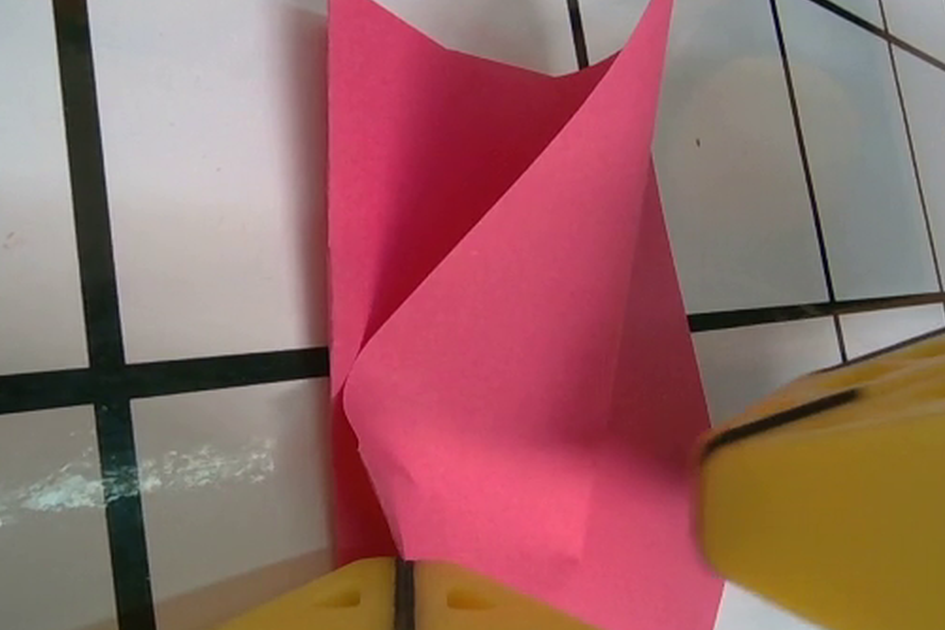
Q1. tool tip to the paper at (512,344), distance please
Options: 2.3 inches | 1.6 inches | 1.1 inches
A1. 1.6 inches

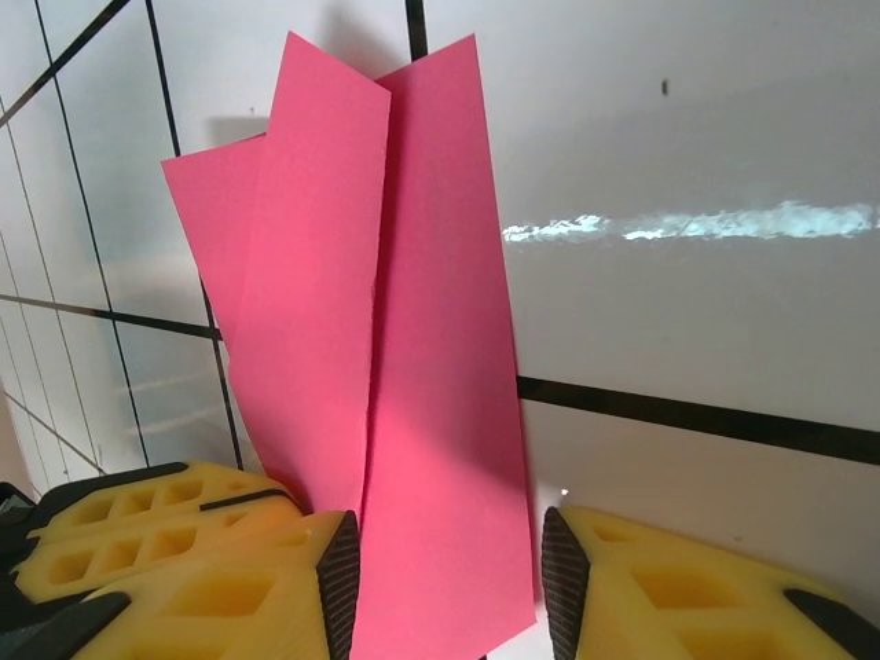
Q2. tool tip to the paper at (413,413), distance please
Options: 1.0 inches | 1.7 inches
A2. 1.0 inches

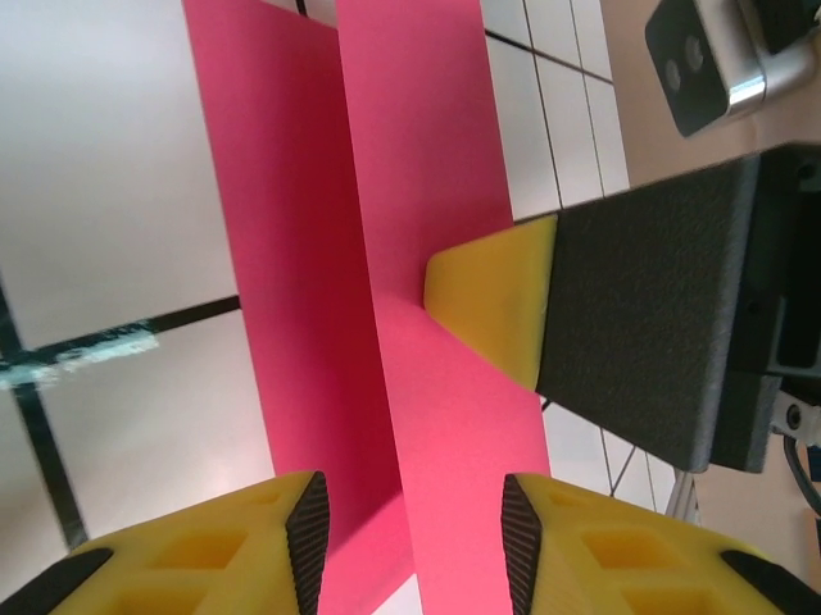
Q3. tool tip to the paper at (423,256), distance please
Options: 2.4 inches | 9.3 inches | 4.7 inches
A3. 2.4 inches

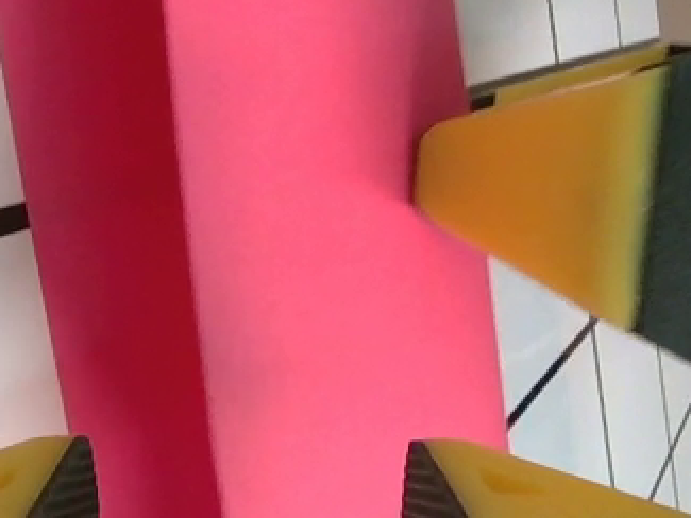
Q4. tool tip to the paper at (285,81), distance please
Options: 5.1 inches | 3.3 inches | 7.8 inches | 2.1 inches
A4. 2.1 inches

